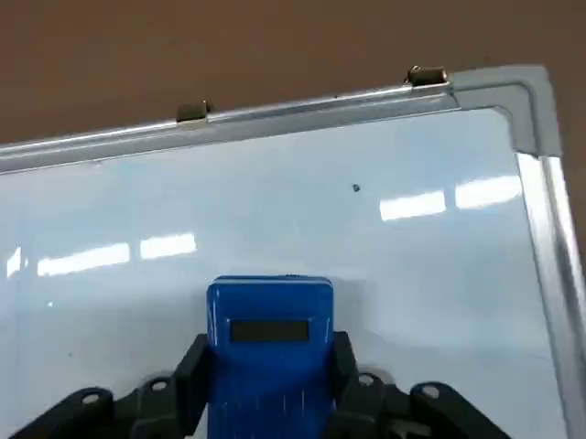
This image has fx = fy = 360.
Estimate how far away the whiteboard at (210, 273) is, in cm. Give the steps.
True size ≈ 27.2 cm
Opposite edges: (5, 273), (536, 273)
Size in the image = 536 - 5 = 531 px
Distance = focal length * true size / size in the image = 360 * 27.2 / 531 = 18.4 cm
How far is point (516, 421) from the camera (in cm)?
15.6
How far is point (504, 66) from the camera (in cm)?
18.2
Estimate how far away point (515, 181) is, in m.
0.167
